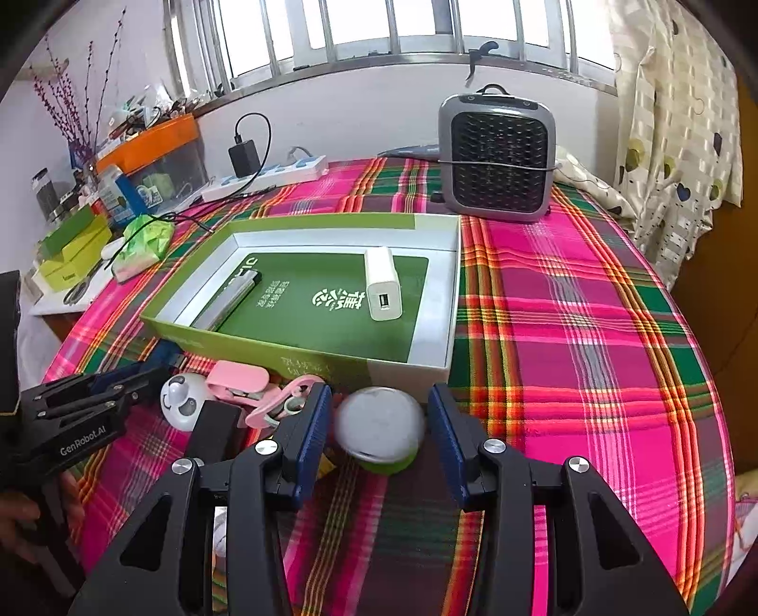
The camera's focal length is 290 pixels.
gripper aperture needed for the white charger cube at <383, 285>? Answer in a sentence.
From the image, the width of the white charger cube at <383, 285> is estimated at 19 millimetres.
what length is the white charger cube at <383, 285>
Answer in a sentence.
In the real world, the longest dimension of the white charger cube at <383, 285> is about 50 millimetres.
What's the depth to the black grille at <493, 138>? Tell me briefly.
The depth of the black grille at <493, 138> is 216 millimetres.
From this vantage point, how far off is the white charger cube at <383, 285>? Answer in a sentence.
The estimated depth of the white charger cube at <383, 285> from the camera is 175 millimetres.
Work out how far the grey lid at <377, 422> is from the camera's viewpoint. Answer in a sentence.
From the lens, the grey lid at <377, 422> is about 111 millimetres away.
